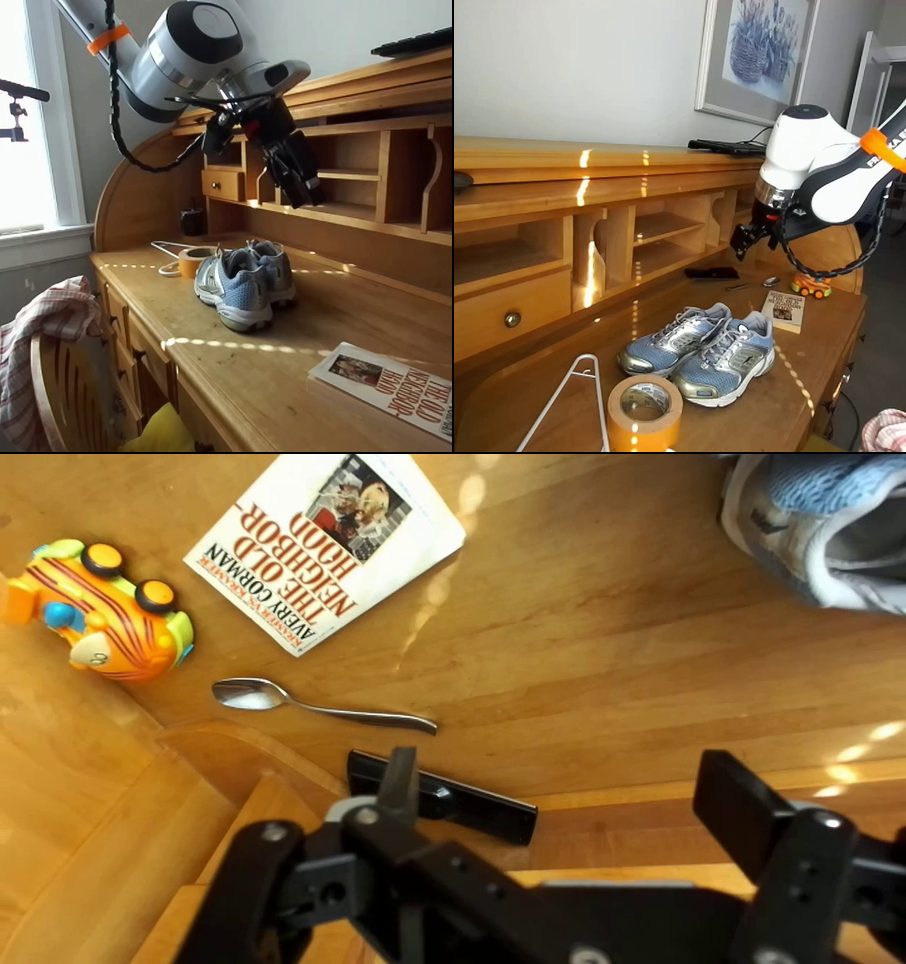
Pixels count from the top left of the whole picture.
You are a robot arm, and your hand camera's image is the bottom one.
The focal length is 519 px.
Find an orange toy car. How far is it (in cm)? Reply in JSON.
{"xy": [113, 614], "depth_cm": 39.6}
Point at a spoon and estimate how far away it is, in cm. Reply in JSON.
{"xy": [252, 694], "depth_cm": 47.1}
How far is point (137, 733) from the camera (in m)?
0.541
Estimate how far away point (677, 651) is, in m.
0.362
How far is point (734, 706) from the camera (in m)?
0.383
